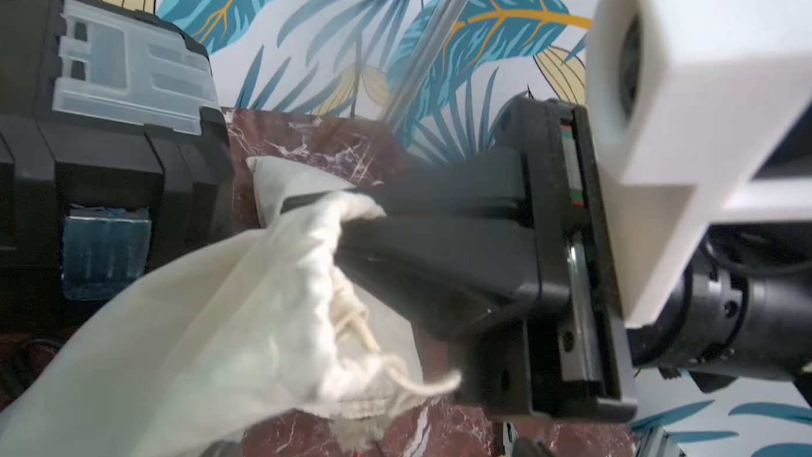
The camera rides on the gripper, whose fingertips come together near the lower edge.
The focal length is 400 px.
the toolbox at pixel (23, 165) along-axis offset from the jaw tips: 13.8 centimeters
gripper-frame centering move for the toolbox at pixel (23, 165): Left: 18.5 centimeters and up: 2.3 centimeters
